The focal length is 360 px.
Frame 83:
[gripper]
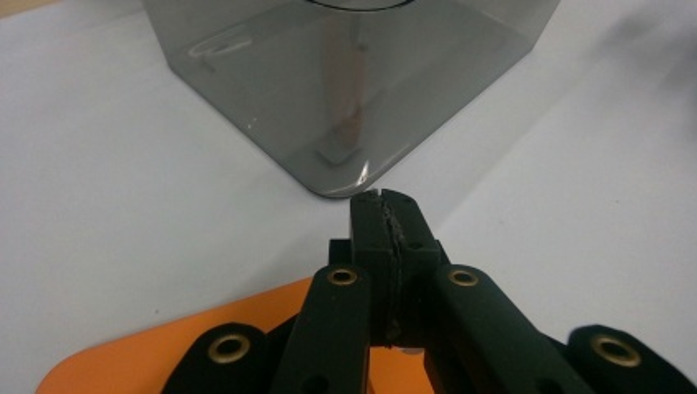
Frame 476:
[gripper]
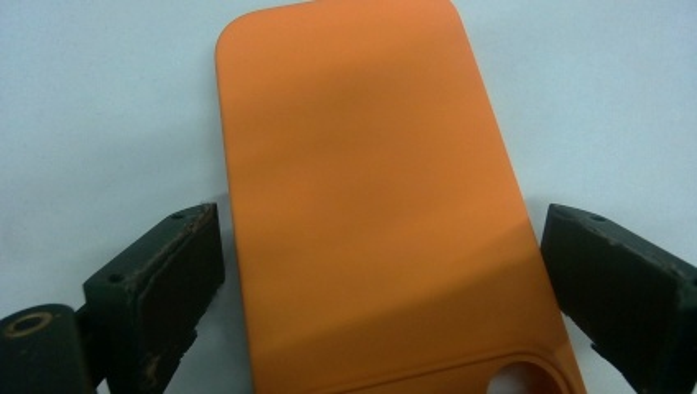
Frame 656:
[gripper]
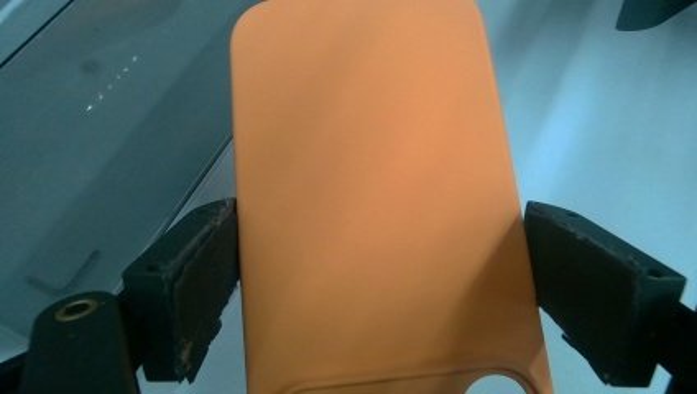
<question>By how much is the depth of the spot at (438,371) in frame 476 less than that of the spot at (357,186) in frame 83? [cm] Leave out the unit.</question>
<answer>11.0</answer>
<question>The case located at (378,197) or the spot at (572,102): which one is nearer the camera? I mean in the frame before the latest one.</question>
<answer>case located at (378,197)</answer>
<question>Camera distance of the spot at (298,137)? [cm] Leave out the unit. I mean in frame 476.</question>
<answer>8.8</answer>
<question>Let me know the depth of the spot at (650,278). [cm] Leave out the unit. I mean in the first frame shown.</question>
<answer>17.3</answer>
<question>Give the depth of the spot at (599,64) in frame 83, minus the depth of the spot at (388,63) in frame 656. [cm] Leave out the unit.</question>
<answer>17.7</answer>
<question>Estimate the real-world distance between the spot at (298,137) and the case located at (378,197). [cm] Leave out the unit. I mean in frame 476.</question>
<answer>2.5</answer>
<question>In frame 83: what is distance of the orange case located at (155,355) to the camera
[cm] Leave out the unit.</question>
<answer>13.7</answer>
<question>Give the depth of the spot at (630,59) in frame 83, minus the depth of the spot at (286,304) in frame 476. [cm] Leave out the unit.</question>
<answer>19.5</answer>
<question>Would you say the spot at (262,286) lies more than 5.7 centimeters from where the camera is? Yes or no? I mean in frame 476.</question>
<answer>Yes</answer>
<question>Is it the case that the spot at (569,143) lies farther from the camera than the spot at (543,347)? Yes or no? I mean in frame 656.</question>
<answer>Yes</answer>
